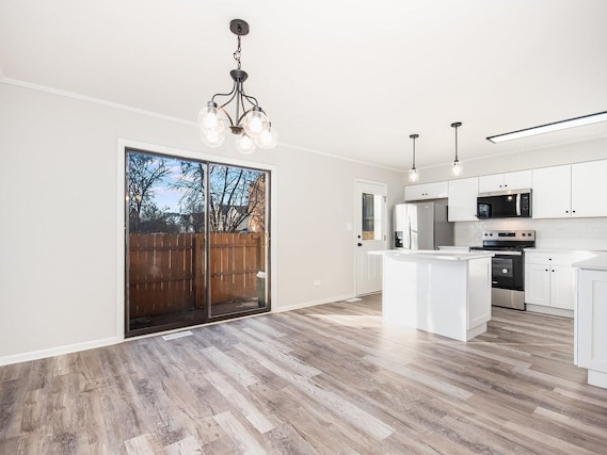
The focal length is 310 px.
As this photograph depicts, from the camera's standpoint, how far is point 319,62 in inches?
95.2

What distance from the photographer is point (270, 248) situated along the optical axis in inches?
176

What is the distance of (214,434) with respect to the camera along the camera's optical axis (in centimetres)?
180

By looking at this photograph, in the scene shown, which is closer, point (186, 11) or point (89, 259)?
point (186, 11)

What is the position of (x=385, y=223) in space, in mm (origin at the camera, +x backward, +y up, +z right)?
(-6032, 83, 1602)

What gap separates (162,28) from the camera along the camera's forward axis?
206cm

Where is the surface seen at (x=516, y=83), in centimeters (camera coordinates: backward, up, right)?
(-268, 126, 187)

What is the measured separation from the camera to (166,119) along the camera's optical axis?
3.61 meters

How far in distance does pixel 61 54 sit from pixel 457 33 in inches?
112

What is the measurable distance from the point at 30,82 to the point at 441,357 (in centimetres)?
440

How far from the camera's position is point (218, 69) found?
101 inches

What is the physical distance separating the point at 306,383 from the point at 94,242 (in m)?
2.45

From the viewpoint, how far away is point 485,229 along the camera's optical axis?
537 cm

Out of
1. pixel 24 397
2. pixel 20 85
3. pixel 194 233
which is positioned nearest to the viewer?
pixel 24 397

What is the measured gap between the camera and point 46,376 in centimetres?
255

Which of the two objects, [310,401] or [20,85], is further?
[20,85]

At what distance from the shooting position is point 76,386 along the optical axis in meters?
2.40

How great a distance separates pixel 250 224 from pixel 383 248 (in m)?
2.84

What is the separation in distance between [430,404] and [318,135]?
3.33 m

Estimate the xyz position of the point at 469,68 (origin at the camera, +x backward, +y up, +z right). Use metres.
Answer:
(-2.46, 1.27, 1.33)

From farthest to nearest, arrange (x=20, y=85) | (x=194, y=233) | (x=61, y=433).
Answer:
(x=194, y=233), (x=20, y=85), (x=61, y=433)

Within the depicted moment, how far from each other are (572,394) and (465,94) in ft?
8.45

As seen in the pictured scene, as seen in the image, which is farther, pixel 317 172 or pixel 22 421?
pixel 317 172
